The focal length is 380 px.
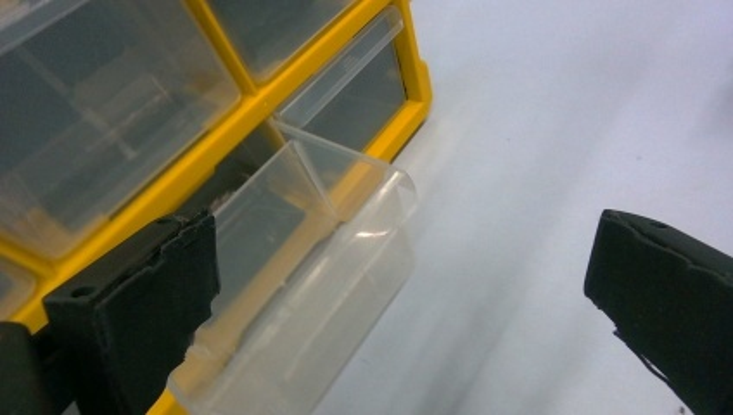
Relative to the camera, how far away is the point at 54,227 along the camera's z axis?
15.0 cm

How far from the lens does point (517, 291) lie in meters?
0.219

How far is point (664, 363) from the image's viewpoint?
0.232ft

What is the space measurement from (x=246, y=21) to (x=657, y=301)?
192 mm

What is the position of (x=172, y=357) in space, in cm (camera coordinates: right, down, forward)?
(-3.7, 2.8, 7.1)

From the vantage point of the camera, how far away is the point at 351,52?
0.760 feet

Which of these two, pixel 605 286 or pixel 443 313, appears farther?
pixel 443 313

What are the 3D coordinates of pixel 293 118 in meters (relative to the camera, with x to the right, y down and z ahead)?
(-0.041, -0.050, 0.212)

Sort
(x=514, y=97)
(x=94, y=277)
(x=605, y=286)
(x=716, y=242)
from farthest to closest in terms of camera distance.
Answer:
(x=514, y=97) → (x=716, y=242) → (x=605, y=286) → (x=94, y=277)

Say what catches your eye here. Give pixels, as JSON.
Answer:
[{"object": "clear drawer", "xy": [303, 260]}]

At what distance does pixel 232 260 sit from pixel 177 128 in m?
0.085

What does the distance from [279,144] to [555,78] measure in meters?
0.241

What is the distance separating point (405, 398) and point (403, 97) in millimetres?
217

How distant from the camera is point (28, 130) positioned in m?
0.134

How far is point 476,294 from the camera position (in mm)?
224

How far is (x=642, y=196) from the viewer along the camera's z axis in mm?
233

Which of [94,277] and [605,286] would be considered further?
[605,286]

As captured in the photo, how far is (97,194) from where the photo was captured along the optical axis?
0.158 metres
